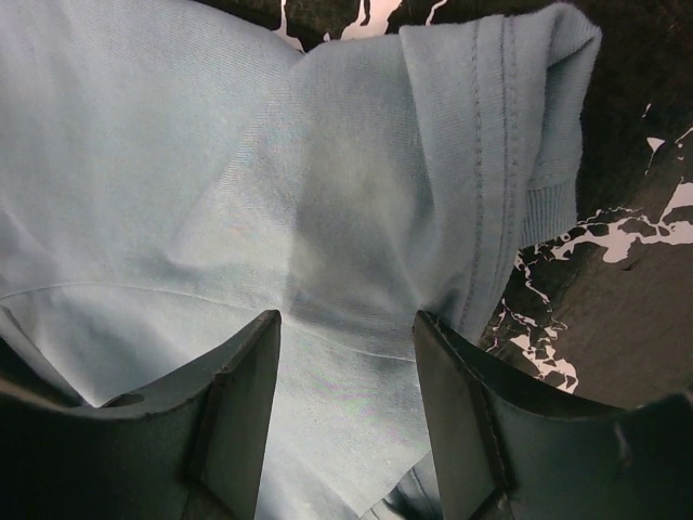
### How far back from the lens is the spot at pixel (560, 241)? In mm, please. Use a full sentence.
The camera is separated from the spot at pixel (560, 241) by 133 mm.

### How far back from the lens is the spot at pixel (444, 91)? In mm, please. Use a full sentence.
The camera is separated from the spot at pixel (444, 91) by 99 mm.

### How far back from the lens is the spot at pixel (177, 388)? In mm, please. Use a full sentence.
The camera is separated from the spot at pixel (177, 388) by 82 mm.

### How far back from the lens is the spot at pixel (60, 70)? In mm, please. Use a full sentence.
The camera is separated from the spot at pixel (60, 70) by 150 mm.

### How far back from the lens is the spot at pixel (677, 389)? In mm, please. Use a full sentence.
The camera is separated from the spot at pixel (677, 389) by 141 mm.

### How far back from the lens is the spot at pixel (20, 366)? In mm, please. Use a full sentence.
The camera is separated from the spot at pixel (20, 366) by 219 mm.

